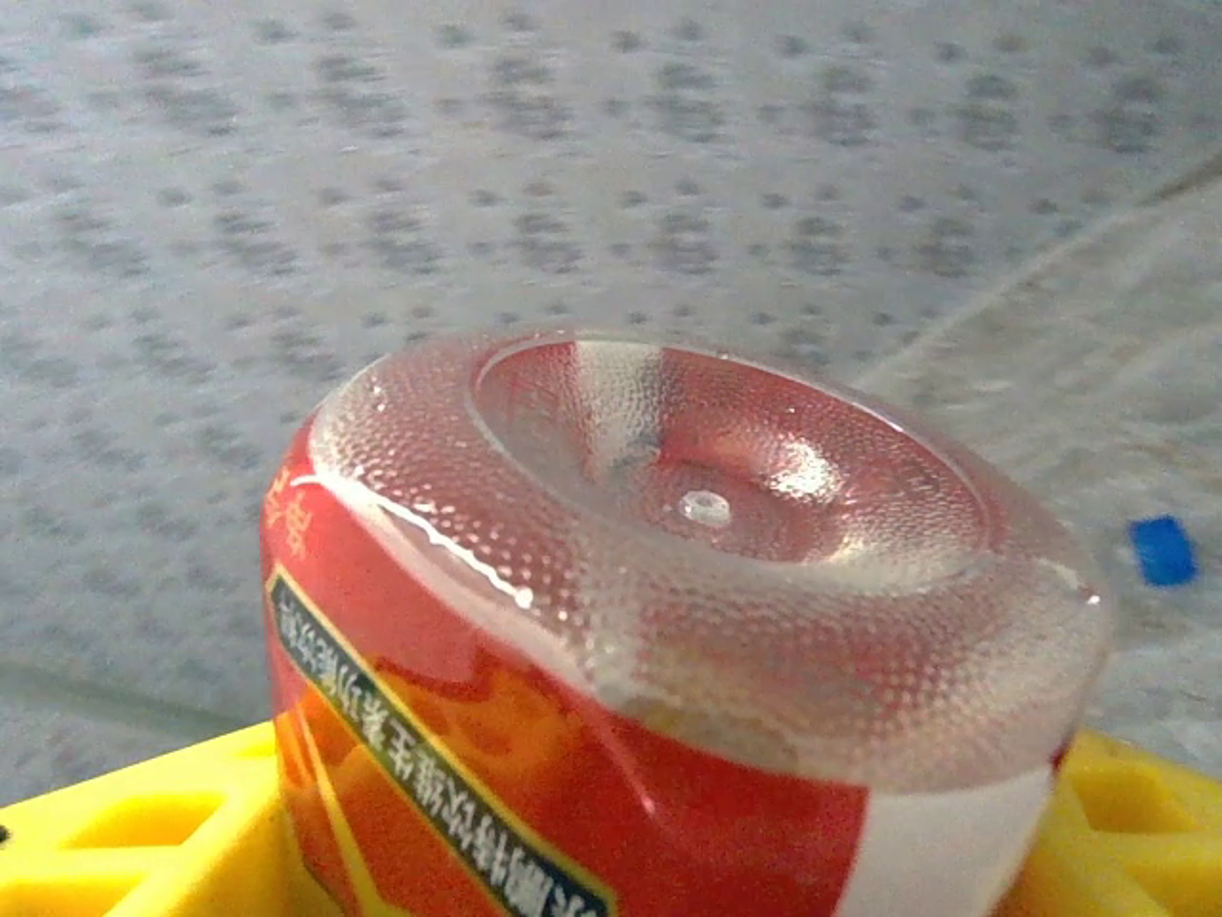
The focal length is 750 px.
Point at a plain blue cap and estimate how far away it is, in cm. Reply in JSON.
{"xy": [1159, 539], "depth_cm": 33.4}
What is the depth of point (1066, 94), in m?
0.415
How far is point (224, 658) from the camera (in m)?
0.781
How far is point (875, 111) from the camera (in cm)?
41.4
